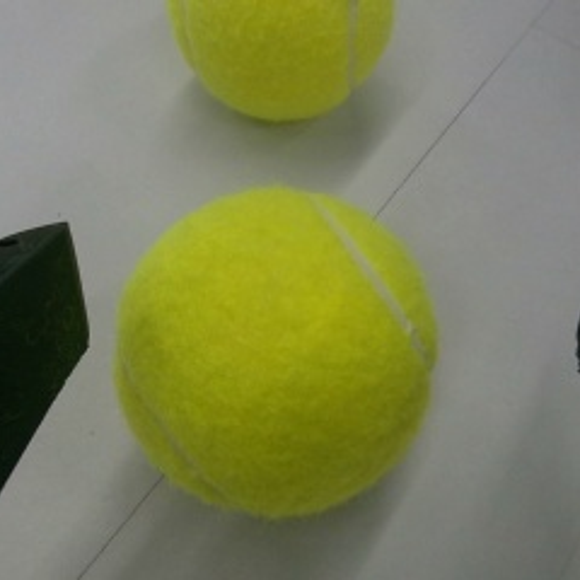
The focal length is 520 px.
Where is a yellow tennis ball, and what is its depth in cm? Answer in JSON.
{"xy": [276, 351], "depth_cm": 8.0}
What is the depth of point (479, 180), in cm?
17.1
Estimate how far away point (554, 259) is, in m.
0.160
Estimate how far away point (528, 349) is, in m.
0.147
